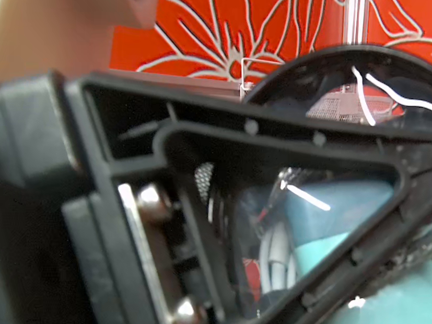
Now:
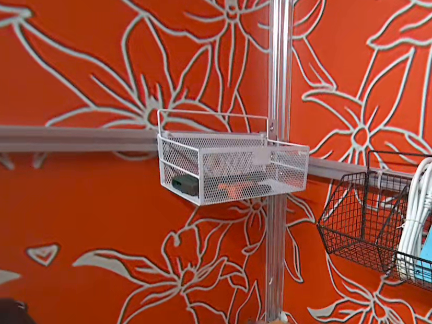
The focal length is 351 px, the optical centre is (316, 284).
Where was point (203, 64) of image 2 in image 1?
[283, 14]
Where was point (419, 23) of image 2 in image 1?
out of view
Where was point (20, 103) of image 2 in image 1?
[114, 46]
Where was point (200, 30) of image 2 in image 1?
out of view
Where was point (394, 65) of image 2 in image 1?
out of view
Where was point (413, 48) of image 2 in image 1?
out of view
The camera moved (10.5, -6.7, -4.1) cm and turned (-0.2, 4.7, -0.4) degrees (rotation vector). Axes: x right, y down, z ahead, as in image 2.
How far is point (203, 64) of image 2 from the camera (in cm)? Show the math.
In image 1: (283, 14)
Lens distortion: small, but non-square pixels can throw off triangulation
Depth ≈ 66.2 cm
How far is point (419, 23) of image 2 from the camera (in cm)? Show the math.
In image 1: out of view, so can't triangulate
Depth ≈ 57.0 cm
